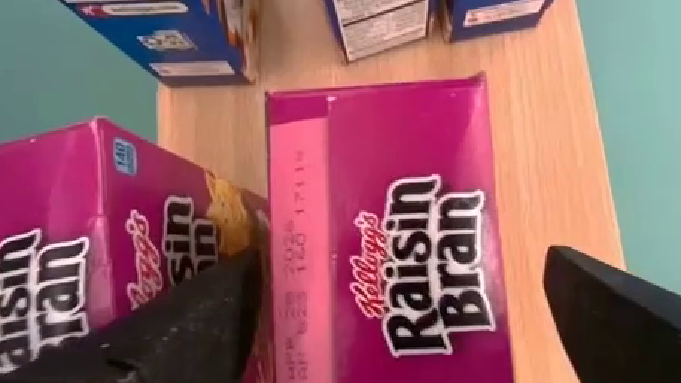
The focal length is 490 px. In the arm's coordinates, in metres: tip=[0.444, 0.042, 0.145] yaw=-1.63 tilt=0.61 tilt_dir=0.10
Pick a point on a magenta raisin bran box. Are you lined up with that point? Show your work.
Magenta raisin bran box: at (404, 276)
Spot straight below the gripper: (420, 278)
Error right in the image ≈ -0.003 m
Error up in the image ≈ 0.000 m
Image right, in the arm's axes = (cos(yaw), sin(yaw)) = (cos(-1.63), sin(-1.63)) = (-0.059, -0.998)
Image up, in the arm's axes = (-sin(yaw), cos(yaw)) = (0.998, -0.059)
Move = error right × image right + error up × image up = -0.003 × (-0.059, -0.998) + 0.000 × (0.998, -0.059) = (0.000, 0.003) m
New position = tip + move = (0.444, 0.042) + (0.000, 0.003) = (0.444, 0.045) m
Length of the move = √(0.000² + 0.003²) = 0.003 m
Lined up (within 0.02 m)? 0.003 < 0.02, so yes
